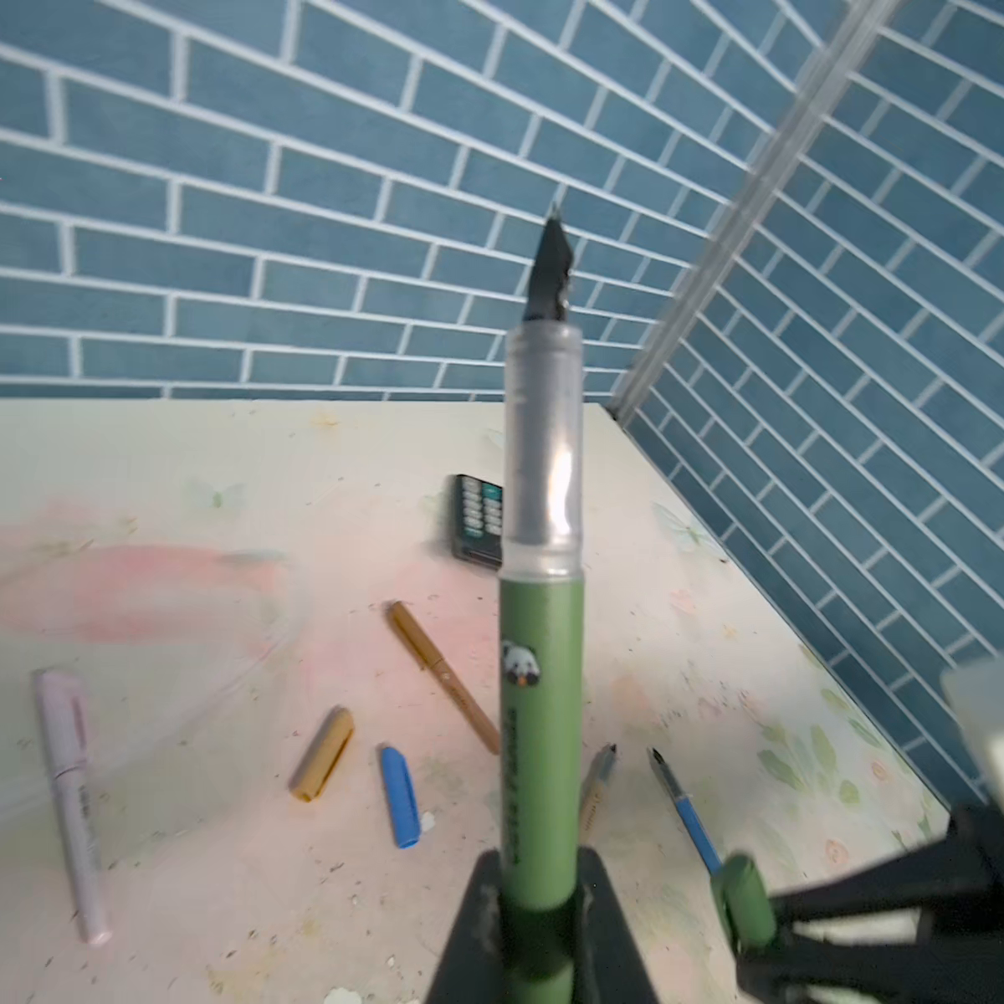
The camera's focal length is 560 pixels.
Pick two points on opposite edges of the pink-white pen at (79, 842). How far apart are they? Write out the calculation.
True size ~ 13.8 cm
Edge pixels: (56, 669), (93, 944)
Apparent size = sqrt((93 - 56)**2 + (944 - 669)**2) = 277 px
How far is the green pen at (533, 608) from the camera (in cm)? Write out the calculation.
True size ~ 1.1 cm
Edge pixels: (500, 608), (582, 608)
Apparent size = 582 - 500 = 82 px
Depth = focal length * true size / apparent size = 560 * 1.1 / 82 = 7.5 cm
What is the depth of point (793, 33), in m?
0.599
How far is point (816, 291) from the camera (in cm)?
70.1
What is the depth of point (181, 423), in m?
0.478
